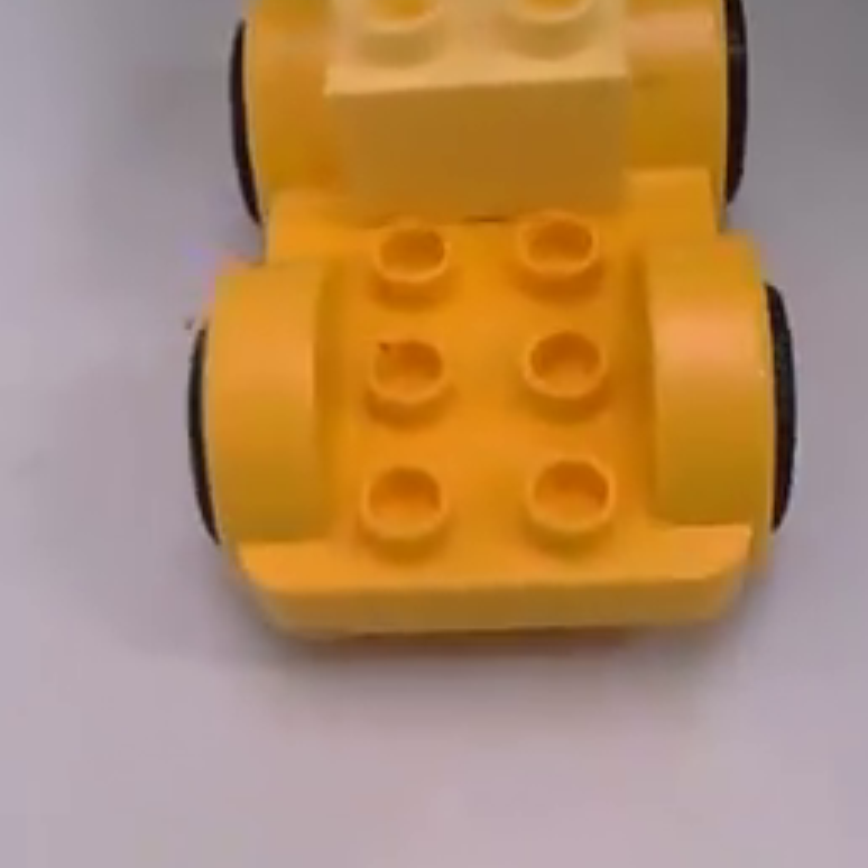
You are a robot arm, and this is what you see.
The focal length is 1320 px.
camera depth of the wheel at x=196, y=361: 0.136m
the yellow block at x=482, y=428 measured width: 0.054m
